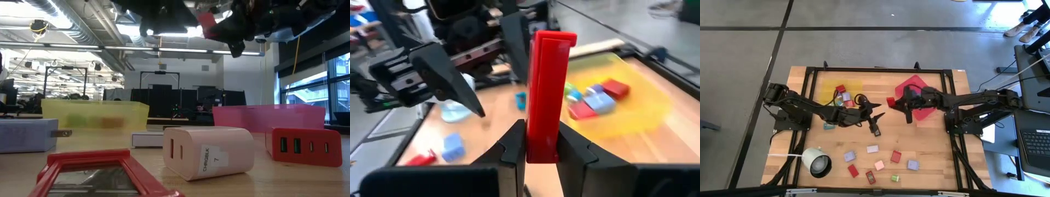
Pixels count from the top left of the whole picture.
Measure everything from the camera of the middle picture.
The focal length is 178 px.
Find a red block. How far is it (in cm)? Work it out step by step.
Position in the image: (545, 94)
Endpoints: (541, 163), (554, 31)
Size in pixels = sqrt((554 - 541)**2 + (163 - 31)**2) = 133 px
Real size ~ 6.1 cm
Distance = focal length * real size / size in pixels = 178 * 6.1 / 133 = 8.2 cm
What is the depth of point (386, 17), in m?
0.51
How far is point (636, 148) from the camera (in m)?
0.33
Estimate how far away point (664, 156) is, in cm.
30.1
